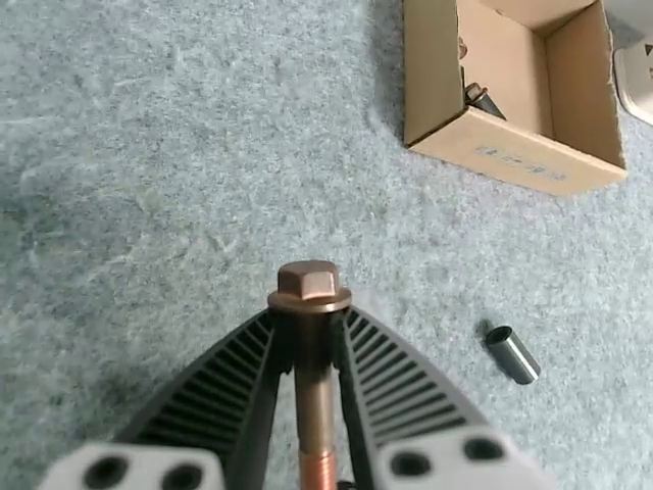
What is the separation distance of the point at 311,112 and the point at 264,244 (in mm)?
85

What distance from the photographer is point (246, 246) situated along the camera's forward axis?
0.223 meters

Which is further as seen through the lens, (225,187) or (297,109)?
(297,109)

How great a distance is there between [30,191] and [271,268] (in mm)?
106

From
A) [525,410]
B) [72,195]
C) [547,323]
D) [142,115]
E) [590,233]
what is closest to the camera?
[72,195]

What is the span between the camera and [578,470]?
29.9cm

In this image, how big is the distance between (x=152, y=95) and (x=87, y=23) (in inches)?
1.64

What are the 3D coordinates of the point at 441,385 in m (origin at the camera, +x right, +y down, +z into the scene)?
(0.022, 0.027, 0.090)

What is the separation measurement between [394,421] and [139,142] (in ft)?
0.582

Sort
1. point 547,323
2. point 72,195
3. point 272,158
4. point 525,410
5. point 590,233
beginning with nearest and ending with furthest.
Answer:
point 72,195, point 272,158, point 525,410, point 547,323, point 590,233

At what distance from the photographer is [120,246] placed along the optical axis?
0.195 metres

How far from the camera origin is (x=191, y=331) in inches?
7.90

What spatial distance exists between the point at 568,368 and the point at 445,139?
0.593 ft

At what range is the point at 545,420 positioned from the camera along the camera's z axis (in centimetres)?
29.5

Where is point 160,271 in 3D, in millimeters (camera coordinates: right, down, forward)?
(-72, 11, 200)

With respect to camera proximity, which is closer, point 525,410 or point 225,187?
point 225,187

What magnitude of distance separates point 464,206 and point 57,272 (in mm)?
235

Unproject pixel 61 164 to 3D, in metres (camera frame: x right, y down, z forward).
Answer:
(-0.110, -0.033, 0.191)

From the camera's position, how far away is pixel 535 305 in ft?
1.036

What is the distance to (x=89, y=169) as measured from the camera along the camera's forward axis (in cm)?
19.6

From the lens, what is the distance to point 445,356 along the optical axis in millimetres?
267

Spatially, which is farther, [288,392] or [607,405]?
[607,405]

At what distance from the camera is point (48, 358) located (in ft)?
0.569
